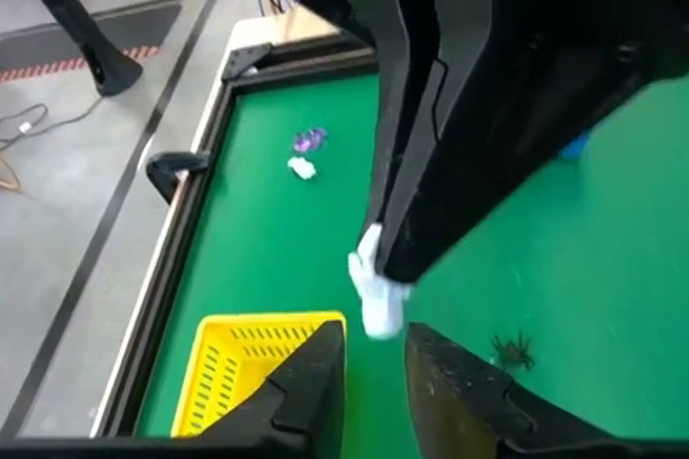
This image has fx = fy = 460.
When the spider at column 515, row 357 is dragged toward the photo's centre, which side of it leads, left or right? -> Left.
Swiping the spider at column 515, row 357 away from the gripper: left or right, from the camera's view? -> Right.
